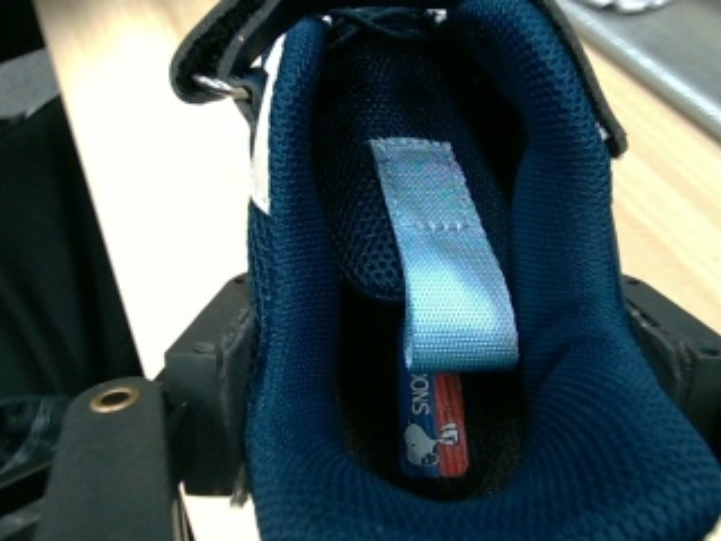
nearer to lens (point (x=41, y=242) / the padded navy collar seen at (x=544, y=226)): the padded navy collar seen at (x=544, y=226)
point (x=215, y=334) distance to camera: 7 cm
lens-to-point (x=257, y=217) distance: 8 cm
nearer item, point (x=663, y=251) vs point (x=408, y=391): point (x=408, y=391)
point (x=68, y=39) rearward offset from point (x=566, y=359): 22 cm
dist the padded navy collar seen at (x=544, y=226) to point (x=41, y=242): 40 cm
range point (x=663, y=251) to point (x=566, y=359): 14 cm
spatial distance point (x=215, y=334) to point (x=68, y=39): 29 cm
